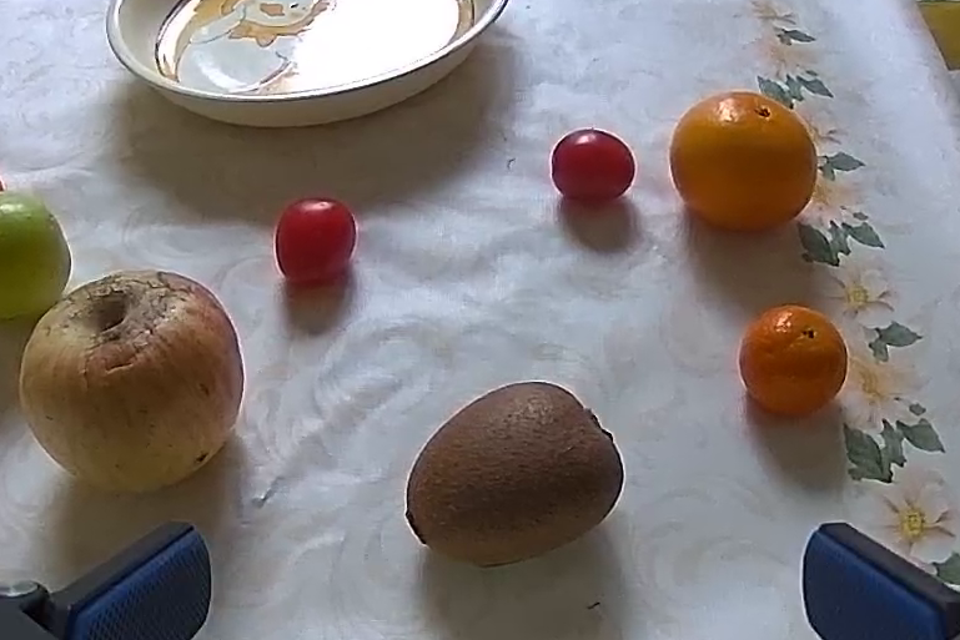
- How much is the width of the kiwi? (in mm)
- 61 mm.
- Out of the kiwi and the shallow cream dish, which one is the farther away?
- The shallow cream dish.
